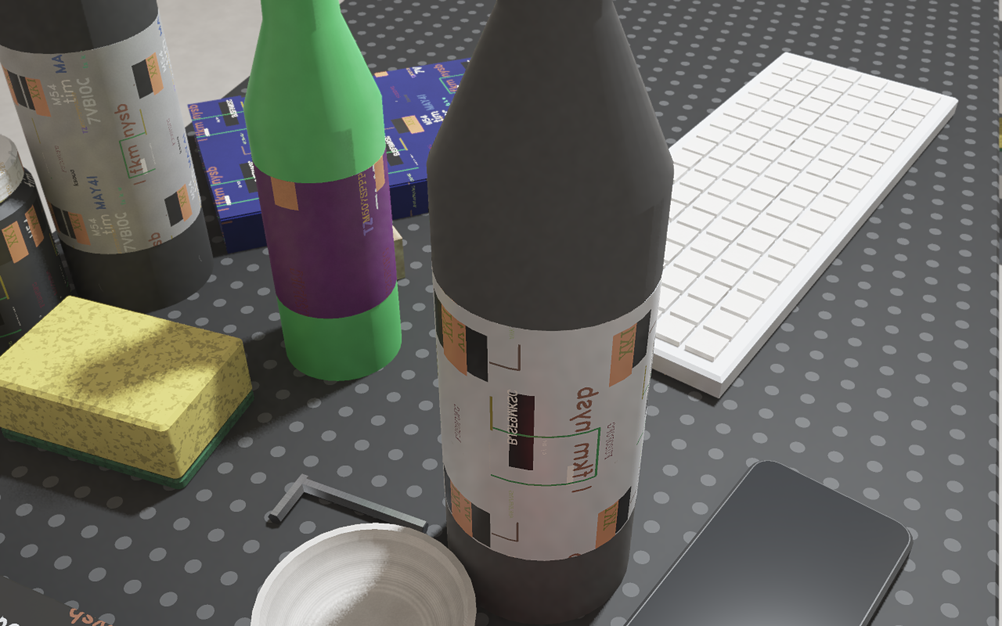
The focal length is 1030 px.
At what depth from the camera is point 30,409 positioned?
18.14 inches

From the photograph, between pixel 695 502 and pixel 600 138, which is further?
pixel 695 502

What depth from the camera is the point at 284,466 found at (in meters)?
0.470

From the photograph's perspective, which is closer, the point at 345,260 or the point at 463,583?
the point at 463,583

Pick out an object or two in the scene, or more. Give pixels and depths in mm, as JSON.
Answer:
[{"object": "keyboard", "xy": [776, 204], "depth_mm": 607}]

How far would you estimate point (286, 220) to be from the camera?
458 millimetres

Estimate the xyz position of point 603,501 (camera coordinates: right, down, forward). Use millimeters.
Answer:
(36, 67, 369)

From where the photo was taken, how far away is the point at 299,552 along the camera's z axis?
0.405 m

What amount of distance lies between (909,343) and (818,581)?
177 mm

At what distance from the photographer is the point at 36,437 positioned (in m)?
0.477

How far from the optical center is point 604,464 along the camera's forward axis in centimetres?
35.6

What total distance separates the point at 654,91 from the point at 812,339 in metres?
0.285

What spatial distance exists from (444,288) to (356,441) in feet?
0.586

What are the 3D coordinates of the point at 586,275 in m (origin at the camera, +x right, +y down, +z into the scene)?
(0.025, -0.011, 0.299)

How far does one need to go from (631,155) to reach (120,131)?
0.301m

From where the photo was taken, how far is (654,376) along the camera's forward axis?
516 mm

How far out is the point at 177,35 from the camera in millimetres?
2470
